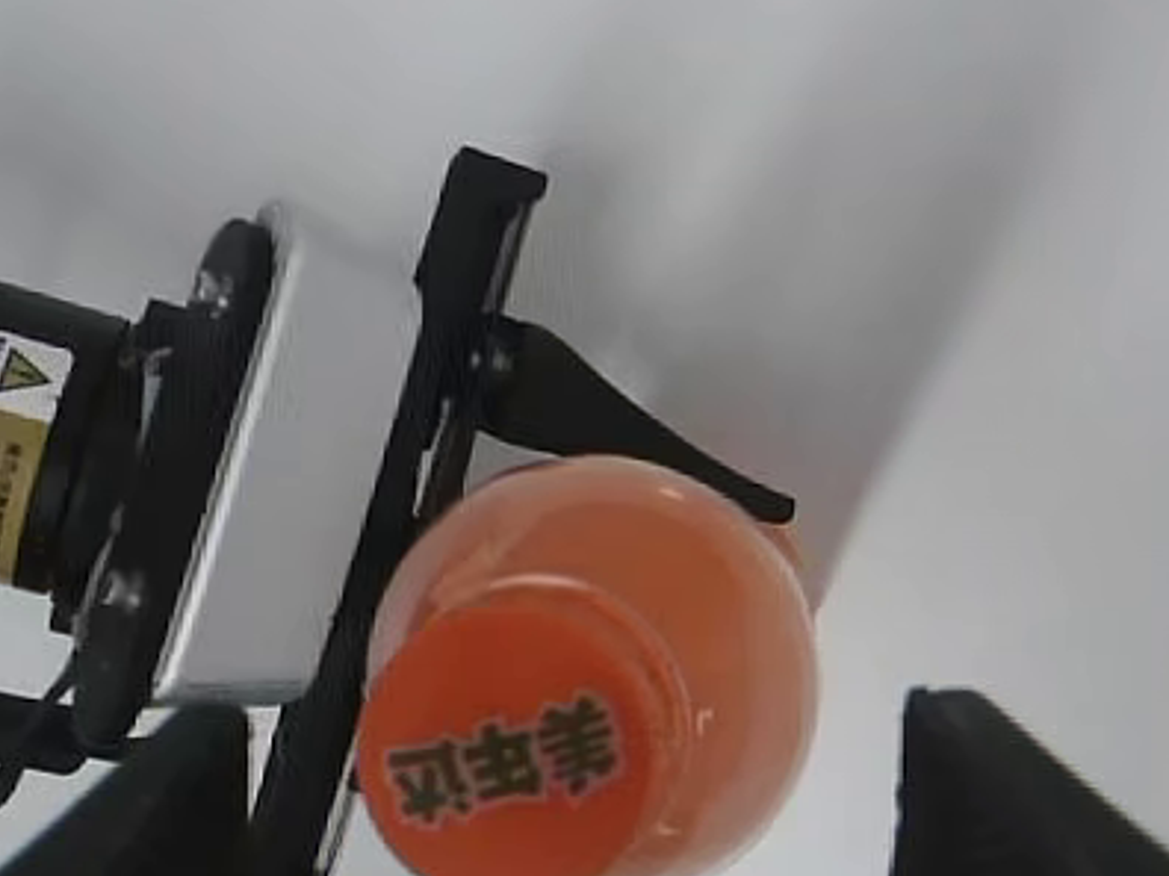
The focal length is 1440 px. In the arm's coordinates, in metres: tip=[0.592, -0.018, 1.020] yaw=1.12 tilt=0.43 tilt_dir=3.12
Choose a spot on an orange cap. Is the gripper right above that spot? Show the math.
Orange cap: at (515, 724)
Spot straight below the gripper: (598, 777)
Gap right in the image ≈ -0.008 m
Gap up in the image ≈ 0.004 m
Image right, in the arm's axes = (cos(yaw), sin(yaw)) = (cos(1.12), sin(1.12)) = (0.436, 0.900)
Image up, in the arm's axes = (-sin(yaw), cos(yaw)) = (-0.900, 0.436)
Move = gap right × image right + gap up × image up = -0.008 × (0.436, 0.900) + 0.004 × (-0.900, 0.436) = (-0.007, -0.005) m
New position = tip + move = (0.592, -0.018) + (-0.007, -0.005) = (0.585, -0.023) m
Distance to move = √((-0.007)² + (-0.005)²) = 0.009 m
Lined up (within 0.02 m)? 0.009 < 0.02, so yes
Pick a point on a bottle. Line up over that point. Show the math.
Bottle: at (588, 721)
Spot straight below the gripper: (598, 777)
Gap right in the image ≈ -0.001 m
Gap up in the image ≈ 0.005 m
Image right, in the arm's axes = (cos(yaw), sin(yaw)) = (cos(1.12), sin(1.12)) = (0.436, 0.900)
Image up, in the arm's axes = (-sin(yaw), cos(yaw)) = (-0.900, 0.436)
Move = gap right × image right + gap up × image up = -0.001 × (0.436, 0.900) + 0.005 × (-0.900, 0.436) = (-0.005, 0.001) m
New position = tip + move = (0.592, -0.018) + (-0.005, 0.001) = (0.587, -0.017) m
Distance to move = √((-0.005)² + 0.001²) = 0.005 m
Lined up before the move (within 0.02 m)? 0.005 < 0.02, so yes
